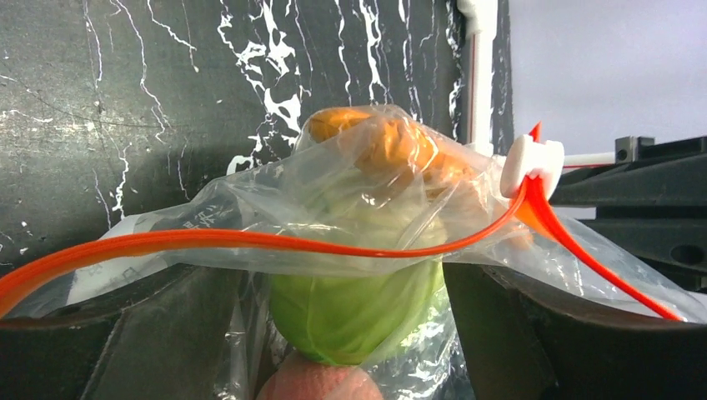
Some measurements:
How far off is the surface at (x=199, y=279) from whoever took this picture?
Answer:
About 4.2 in
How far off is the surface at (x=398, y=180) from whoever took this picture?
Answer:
About 5.1 in
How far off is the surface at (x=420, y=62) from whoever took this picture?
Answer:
About 13.5 in
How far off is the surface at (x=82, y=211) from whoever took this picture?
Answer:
About 5.4 in
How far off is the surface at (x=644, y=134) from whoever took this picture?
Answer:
About 21.1 in
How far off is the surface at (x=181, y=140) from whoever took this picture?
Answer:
About 6.5 in
